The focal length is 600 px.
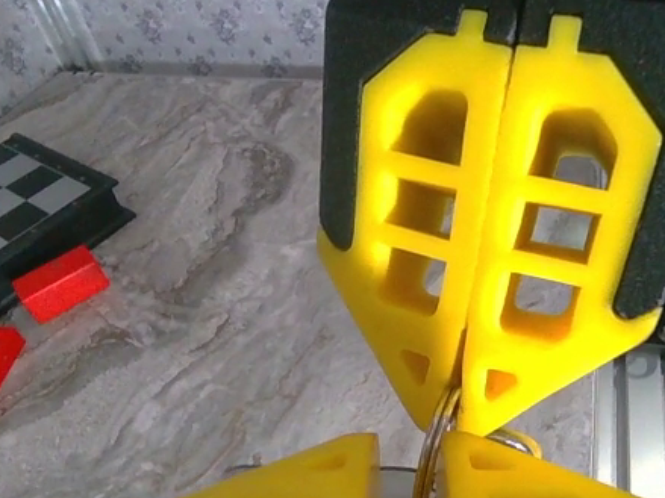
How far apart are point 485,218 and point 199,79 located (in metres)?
0.743

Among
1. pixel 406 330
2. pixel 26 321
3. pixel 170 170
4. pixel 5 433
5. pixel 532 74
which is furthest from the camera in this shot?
pixel 170 170

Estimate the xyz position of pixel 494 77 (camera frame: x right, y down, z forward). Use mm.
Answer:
(21, -22, 73)

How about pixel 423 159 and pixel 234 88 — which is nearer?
pixel 423 159

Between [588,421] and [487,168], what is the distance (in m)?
0.326

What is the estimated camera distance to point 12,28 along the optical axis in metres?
0.823

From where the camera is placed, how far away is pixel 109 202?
56.0cm

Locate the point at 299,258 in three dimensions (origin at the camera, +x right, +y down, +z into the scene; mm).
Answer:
(-26, 7, 499)

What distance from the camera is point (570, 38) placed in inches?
2.67

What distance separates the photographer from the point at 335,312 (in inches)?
17.73

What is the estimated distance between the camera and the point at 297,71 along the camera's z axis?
0.817m

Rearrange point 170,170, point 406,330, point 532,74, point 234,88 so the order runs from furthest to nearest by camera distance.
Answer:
1. point 234,88
2. point 170,170
3. point 406,330
4. point 532,74

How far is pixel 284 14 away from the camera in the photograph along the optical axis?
76.5 cm

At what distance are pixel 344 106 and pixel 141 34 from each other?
87.0 cm

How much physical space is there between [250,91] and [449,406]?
2.218 feet

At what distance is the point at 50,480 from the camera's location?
1.288 ft

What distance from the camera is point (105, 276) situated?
51.4 cm

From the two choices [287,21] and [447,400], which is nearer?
[447,400]

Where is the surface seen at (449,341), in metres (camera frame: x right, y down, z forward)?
(0.018, 0.014, 0.089)

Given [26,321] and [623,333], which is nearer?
[623,333]

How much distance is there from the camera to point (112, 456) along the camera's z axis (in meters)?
0.398

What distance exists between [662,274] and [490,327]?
0.081ft

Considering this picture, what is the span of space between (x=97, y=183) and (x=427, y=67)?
1.731 feet
